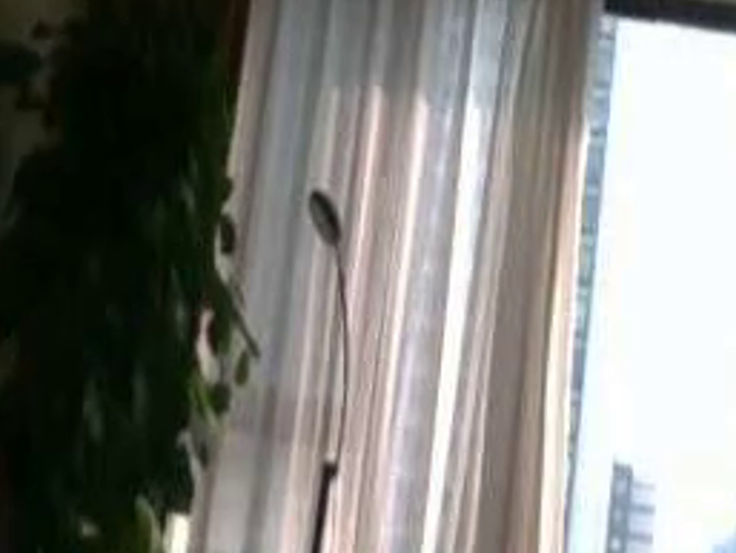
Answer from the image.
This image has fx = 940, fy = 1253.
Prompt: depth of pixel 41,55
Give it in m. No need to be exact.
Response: 2.5 metres

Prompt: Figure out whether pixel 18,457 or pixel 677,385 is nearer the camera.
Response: pixel 18,457

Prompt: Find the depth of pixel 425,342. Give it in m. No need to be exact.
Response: 3.1 metres

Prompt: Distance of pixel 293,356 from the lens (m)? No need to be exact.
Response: 3.1 metres

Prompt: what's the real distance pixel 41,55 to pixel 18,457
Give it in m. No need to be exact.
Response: 0.8 metres

